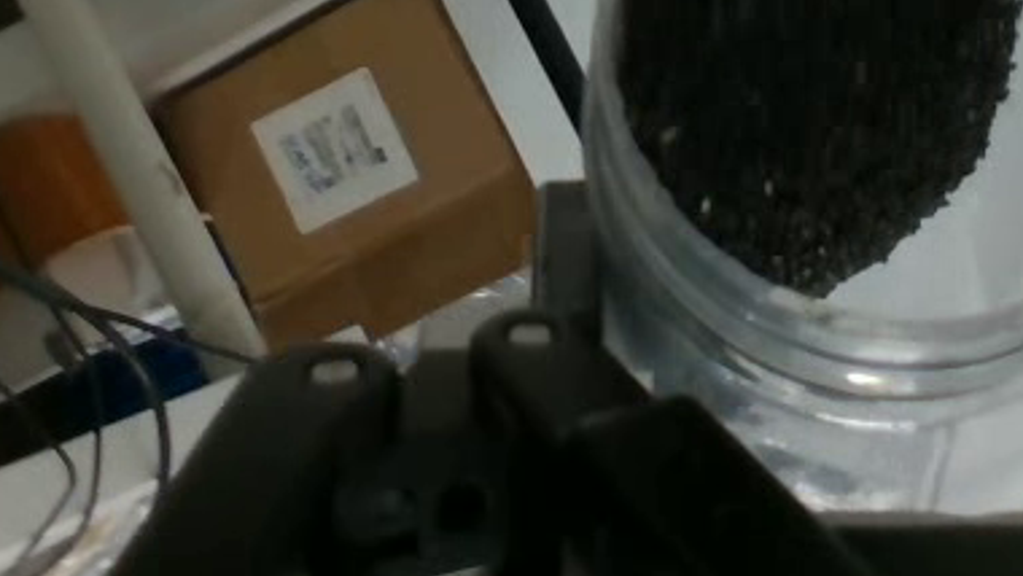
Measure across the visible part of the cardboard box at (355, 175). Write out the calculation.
Actual size ~ 24.0 cm
Endpoints: (285, 39), (426, 311)
Size in the image = sqrt((426 - 285)**2 + (311 - 39)**2) = 306 px
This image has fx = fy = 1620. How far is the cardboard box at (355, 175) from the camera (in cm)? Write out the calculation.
Depth = focal length * actual size / size in the image = 1620 * 24.0 / 306 = 127.1 cm
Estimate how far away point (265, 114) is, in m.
1.243
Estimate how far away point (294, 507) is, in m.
0.119
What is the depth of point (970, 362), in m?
0.156
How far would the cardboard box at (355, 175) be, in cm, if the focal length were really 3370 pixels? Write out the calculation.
Depth = focal length * actual size / size in the image = 3370 * 24.0 / 306 = 264.3 cm
